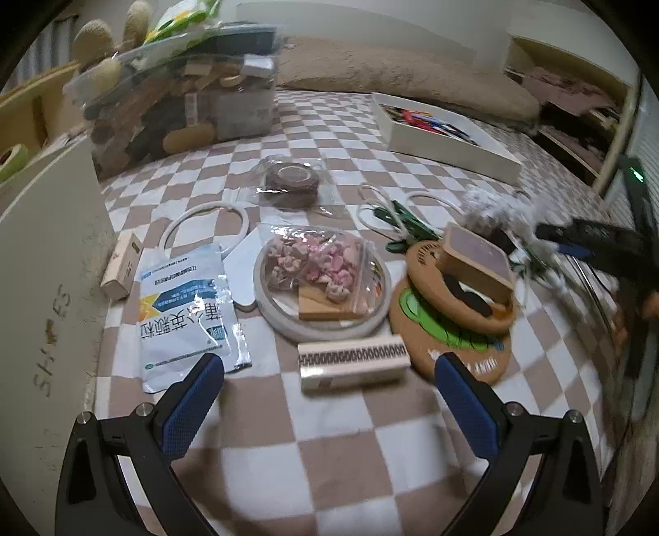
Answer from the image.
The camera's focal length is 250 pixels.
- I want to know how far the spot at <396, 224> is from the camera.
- around 22cm
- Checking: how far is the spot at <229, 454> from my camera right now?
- around 10cm
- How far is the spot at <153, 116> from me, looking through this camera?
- around 25cm
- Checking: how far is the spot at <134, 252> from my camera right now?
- around 16cm
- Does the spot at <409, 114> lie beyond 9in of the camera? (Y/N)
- Y
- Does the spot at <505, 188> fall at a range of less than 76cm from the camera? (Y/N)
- Y
